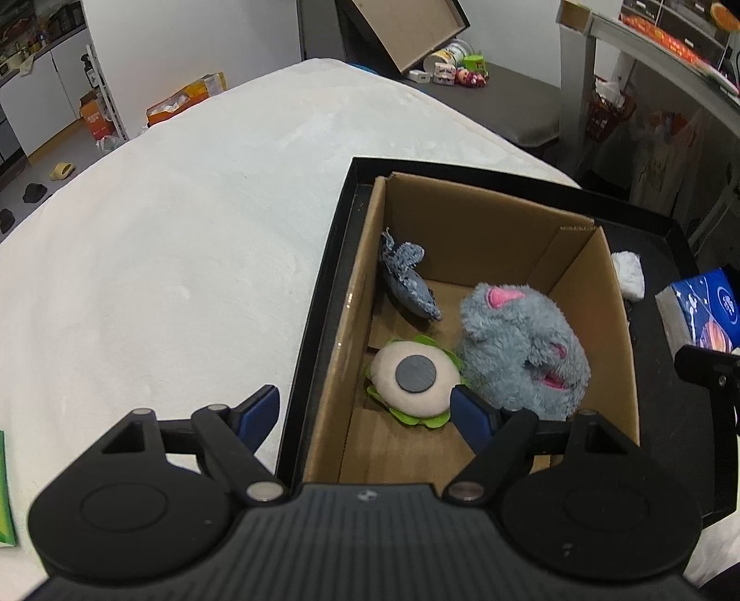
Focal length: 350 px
Estimate depth: the spot at 223,187. The depth is 35.7 centimetres.
How far into the scene is the spot at 323,190, counting from the camera? Somewhere near 34.5 centimetres.
Depth-wise, which is further back, the spot at 416,180 or the spot at 275,209? I think the spot at 275,209.
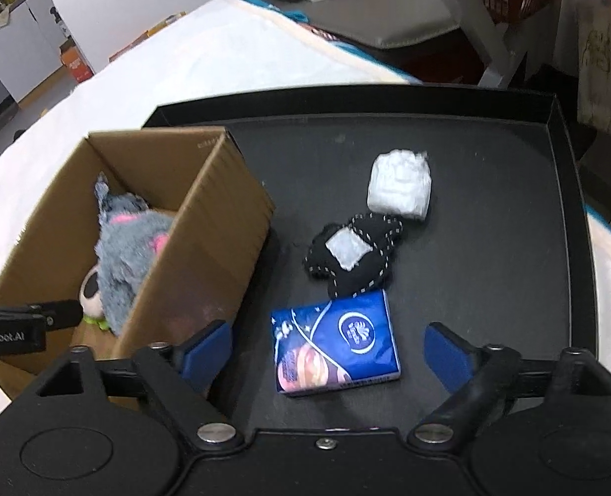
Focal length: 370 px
Estimate depth: the spot at 535,345. The depth is 18.8 centimetres.
How far into the scene is the spot at 18,276, counting from the camera? Somewhere near 21.6 centimetres.
Depth-wise, which is further back, the spot at 297,25 or the spot at 430,204? I think the spot at 297,25.
